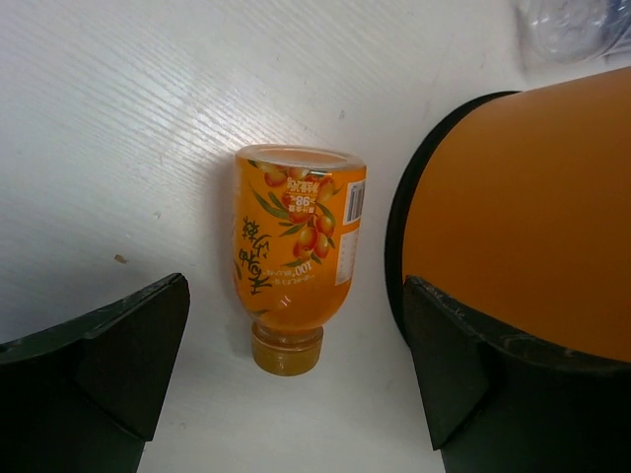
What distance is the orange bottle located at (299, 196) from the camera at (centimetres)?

15.9 cm

